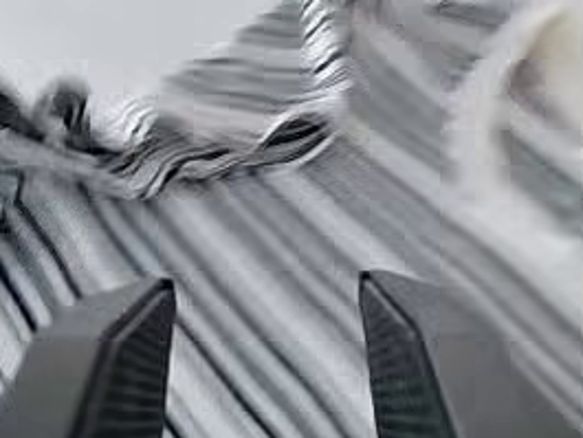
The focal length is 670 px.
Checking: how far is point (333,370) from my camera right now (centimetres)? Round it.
18 centimetres
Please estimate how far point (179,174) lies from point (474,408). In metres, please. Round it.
0.17 metres
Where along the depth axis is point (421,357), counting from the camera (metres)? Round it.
0.07 metres
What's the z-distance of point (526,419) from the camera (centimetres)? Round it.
7 centimetres
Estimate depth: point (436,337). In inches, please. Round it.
3 inches
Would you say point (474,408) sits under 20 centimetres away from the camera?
Yes
